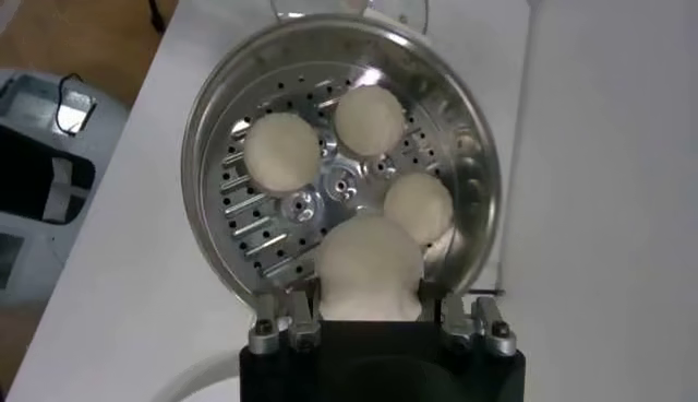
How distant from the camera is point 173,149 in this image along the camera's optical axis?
484 mm

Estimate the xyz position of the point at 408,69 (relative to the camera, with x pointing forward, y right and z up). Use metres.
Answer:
(0.383, 0.060, 0.143)

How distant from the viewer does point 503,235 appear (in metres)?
0.604

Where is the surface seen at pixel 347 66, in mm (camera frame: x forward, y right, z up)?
(408, -7, 156)

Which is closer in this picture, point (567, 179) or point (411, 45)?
point (411, 45)

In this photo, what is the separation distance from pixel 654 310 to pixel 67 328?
2.096 ft

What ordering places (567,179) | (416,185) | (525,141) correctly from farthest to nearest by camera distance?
1. (525,141)
2. (567,179)
3. (416,185)

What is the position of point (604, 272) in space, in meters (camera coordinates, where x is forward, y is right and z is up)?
(0.417, 0.297, -0.082)

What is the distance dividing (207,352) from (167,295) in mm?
88

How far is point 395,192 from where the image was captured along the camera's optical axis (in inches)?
13.89

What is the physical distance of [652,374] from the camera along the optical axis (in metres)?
0.339

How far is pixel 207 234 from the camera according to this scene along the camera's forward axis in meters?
0.312

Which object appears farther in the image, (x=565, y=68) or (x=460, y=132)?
(x=565, y=68)

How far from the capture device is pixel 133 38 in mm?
1174

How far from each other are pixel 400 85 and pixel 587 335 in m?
0.363

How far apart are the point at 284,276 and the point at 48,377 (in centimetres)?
30.6

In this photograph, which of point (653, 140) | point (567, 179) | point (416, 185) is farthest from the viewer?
point (567, 179)

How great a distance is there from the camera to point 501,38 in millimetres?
683

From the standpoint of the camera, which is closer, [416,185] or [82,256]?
[416,185]

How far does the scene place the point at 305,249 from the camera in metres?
0.359

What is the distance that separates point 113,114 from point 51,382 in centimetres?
75.5

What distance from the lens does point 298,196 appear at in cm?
36.7

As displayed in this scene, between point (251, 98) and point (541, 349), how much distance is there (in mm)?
481
